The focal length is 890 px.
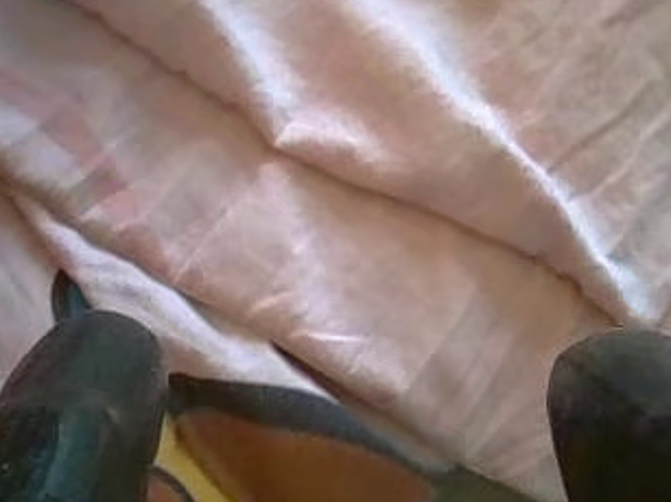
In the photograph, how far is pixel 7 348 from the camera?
212 millimetres

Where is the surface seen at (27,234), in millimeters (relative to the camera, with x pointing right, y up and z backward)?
(-79, 4, -221)

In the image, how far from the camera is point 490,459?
0.771ft

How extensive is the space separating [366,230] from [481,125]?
0.041 m

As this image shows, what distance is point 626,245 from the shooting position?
0.788 feet

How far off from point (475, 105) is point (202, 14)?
0.252ft

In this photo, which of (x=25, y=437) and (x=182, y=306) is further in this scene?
(x=182, y=306)

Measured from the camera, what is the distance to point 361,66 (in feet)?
0.799

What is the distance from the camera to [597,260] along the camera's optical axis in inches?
9.18

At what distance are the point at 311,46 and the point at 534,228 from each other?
0.256ft

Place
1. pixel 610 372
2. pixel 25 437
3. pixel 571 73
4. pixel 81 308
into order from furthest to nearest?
1. pixel 571 73
2. pixel 81 308
3. pixel 610 372
4. pixel 25 437

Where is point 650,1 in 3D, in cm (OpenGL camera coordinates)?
(8.5, 6.8, -24.8)

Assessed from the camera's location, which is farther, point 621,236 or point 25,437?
point 621,236

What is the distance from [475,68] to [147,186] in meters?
0.096

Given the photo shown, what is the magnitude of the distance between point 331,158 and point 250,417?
0.071 meters

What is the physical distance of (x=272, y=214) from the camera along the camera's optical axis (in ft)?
0.758

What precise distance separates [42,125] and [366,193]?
0.282ft

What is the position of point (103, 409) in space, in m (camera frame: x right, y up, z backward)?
(-0.020, -0.014, -0.074)

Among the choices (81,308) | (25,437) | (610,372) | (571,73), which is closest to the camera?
(25,437)

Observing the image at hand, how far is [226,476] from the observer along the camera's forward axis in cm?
21.9

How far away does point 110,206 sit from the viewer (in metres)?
0.224

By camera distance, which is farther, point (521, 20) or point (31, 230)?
point (521, 20)

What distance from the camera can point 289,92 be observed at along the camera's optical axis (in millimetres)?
239
